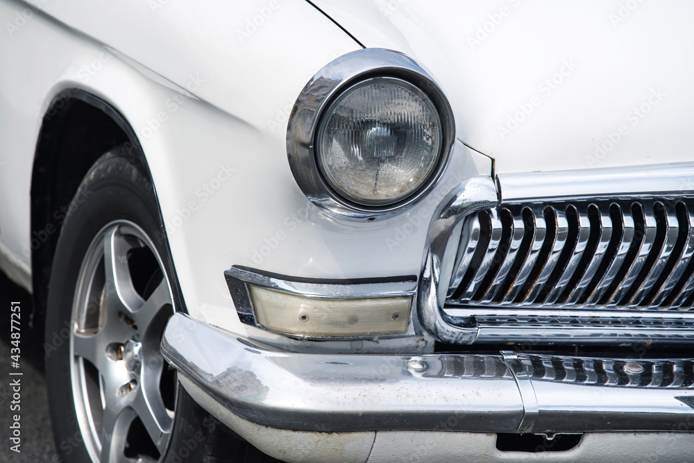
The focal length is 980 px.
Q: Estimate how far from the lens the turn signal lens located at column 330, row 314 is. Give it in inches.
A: About 52.3 inches.
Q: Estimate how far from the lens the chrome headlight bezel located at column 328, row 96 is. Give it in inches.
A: About 49.2 inches.
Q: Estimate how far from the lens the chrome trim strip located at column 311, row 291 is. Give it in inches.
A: About 52.0 inches.
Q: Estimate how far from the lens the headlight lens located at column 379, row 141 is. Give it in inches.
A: About 50.4 inches.
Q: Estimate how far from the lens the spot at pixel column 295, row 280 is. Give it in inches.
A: About 52.4 inches.
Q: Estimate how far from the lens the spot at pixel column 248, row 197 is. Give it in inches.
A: About 52.5 inches.
